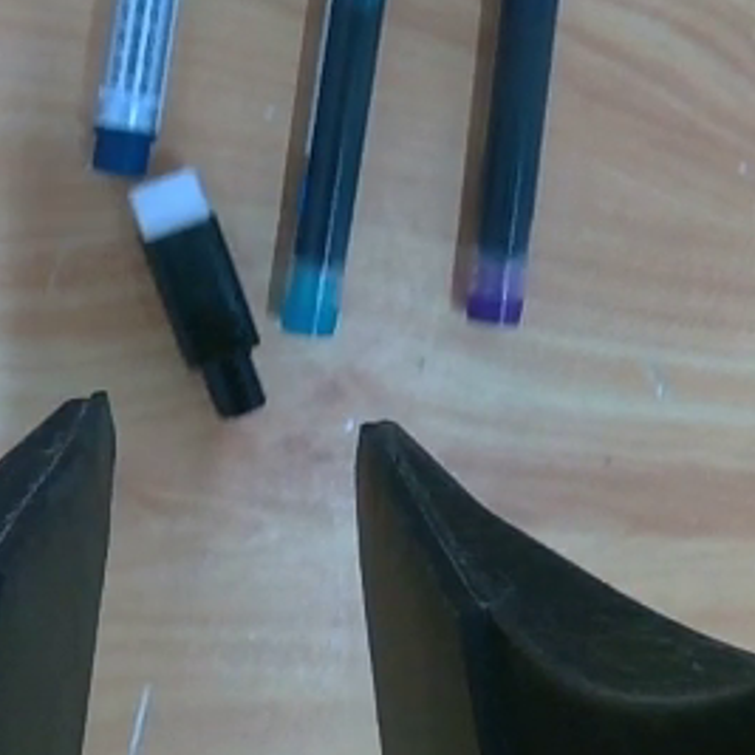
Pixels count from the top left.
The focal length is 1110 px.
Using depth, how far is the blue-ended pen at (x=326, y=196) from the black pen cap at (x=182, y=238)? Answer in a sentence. Measured in 3D, the distance from the blue-ended pen at (x=326, y=196) to the black pen cap at (x=182, y=238) is 0.025 metres.
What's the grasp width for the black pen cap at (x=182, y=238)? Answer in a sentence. The breadth of the black pen cap at (x=182, y=238) is about 0.013 metres.
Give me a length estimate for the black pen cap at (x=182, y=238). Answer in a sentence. The physical length of the black pen cap at (x=182, y=238) comes to roughly 0.041 metres.
